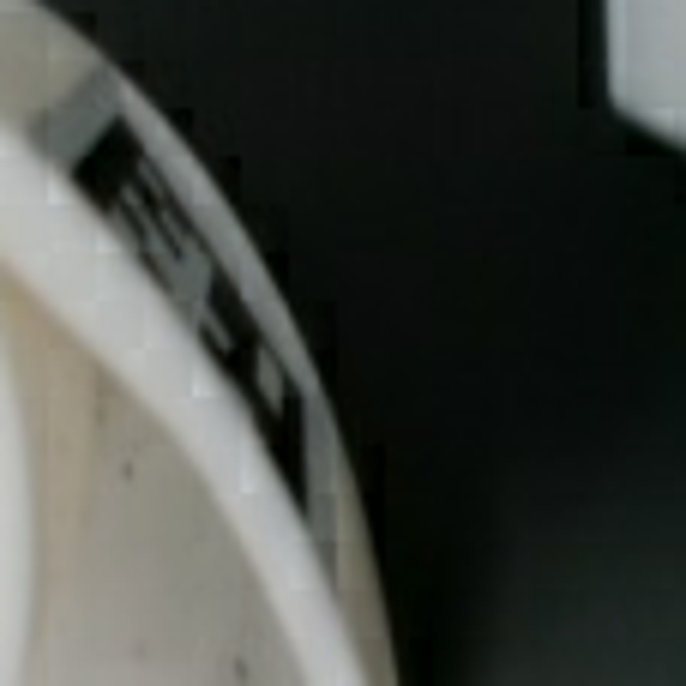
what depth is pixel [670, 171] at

Roughly 9.0 centimetres.

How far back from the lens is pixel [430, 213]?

Roughly 8.9 centimetres.

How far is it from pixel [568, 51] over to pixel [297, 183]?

Roughly 2.6 centimetres.

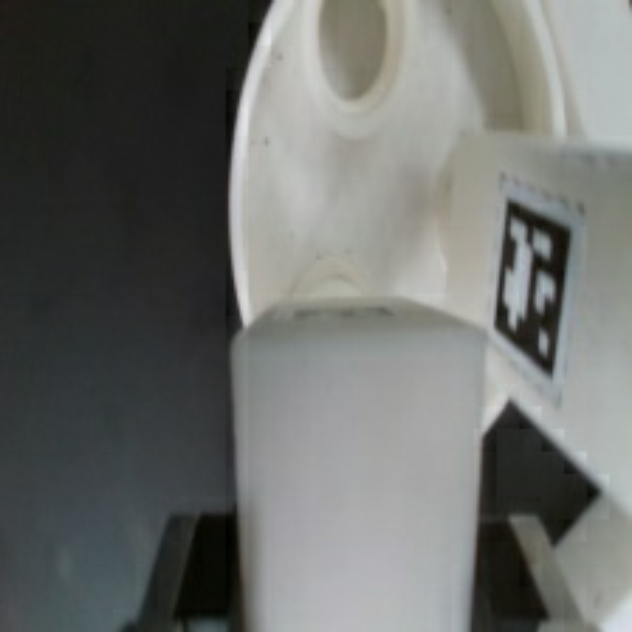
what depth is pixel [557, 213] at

Roughly 9.9 centimetres.

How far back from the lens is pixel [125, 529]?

Roughly 17.8 centimetres.

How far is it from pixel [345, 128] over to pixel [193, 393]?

Roughly 8.0 centimetres.

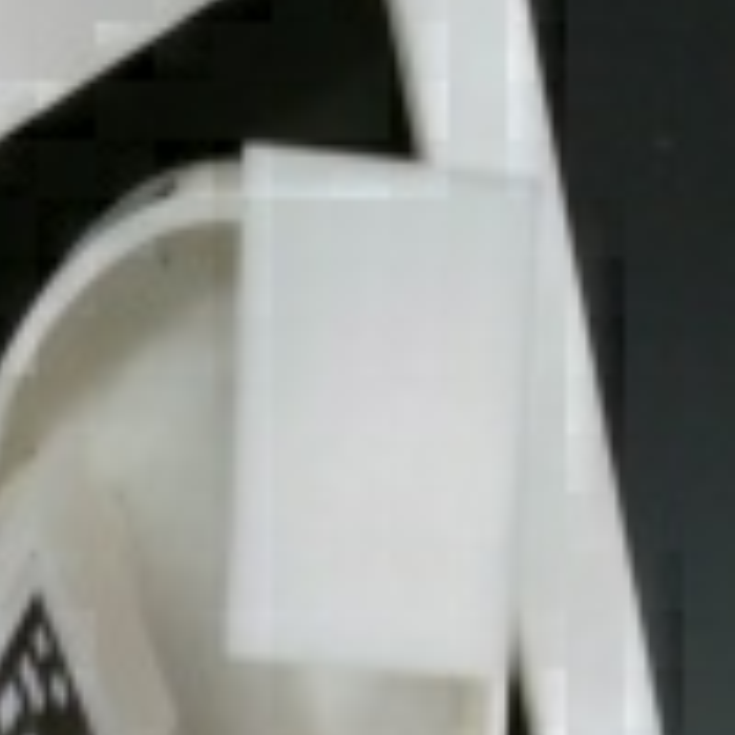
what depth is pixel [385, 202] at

Roughly 13.0 centimetres.

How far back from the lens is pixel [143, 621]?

Roughly 22.4 centimetres.

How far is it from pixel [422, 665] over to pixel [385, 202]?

Roughly 3.1 centimetres.

